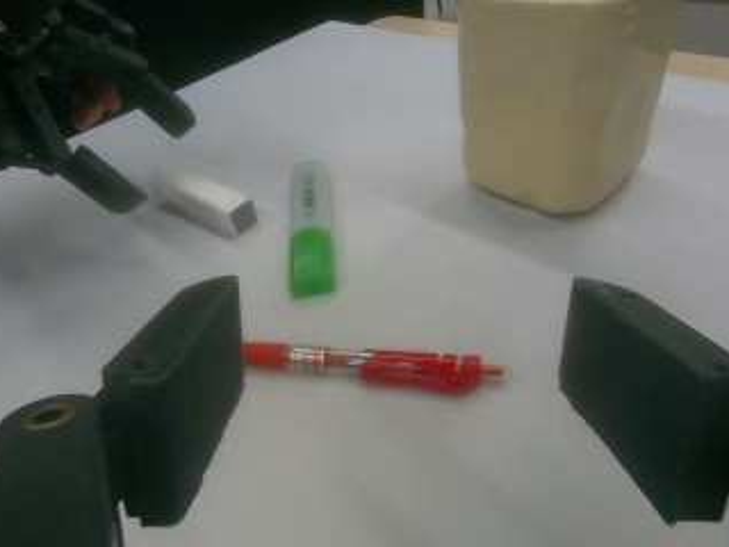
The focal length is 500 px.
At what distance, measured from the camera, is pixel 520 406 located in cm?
19.5

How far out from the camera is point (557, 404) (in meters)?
0.194

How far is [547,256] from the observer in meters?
0.254

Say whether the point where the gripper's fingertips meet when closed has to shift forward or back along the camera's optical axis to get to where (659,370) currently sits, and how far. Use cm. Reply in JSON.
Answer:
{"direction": "back", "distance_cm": 3.8}

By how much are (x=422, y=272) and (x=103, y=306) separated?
181 millimetres

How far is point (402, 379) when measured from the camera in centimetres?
20.6

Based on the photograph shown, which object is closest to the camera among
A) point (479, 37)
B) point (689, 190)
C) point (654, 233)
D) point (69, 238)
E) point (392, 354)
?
point (392, 354)

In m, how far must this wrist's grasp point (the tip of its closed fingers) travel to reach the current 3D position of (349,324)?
0.130

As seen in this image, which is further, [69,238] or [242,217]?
[69,238]

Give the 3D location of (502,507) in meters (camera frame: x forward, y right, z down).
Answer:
(0.169, 0.047, 0.080)

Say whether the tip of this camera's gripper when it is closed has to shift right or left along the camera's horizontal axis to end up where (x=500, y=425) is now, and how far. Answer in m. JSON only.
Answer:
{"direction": "right", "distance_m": 0.045}

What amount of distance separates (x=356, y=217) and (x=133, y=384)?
9.75 inches

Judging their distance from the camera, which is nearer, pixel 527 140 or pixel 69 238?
pixel 527 140

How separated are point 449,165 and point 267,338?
0.565 feet

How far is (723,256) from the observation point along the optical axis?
0.236 meters

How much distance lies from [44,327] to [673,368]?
0.992 feet

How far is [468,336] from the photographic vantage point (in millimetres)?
224

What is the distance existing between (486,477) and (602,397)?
102 mm

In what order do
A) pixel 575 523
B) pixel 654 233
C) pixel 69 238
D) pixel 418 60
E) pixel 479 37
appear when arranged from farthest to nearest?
pixel 418 60, pixel 69 238, pixel 654 233, pixel 479 37, pixel 575 523

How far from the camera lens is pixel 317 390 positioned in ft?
0.706

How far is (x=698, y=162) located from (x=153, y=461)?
0.331 m

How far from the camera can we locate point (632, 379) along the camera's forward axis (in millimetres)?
80

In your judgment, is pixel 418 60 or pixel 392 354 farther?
pixel 418 60

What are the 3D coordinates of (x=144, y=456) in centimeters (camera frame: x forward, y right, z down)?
(6.6, -3.0, 2.5)

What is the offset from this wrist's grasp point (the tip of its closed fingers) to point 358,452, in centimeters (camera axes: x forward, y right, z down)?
(7.9, -0.9, 6.3)

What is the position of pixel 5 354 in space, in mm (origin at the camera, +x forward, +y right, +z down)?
(262, -194, 44)

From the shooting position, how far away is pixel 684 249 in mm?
243
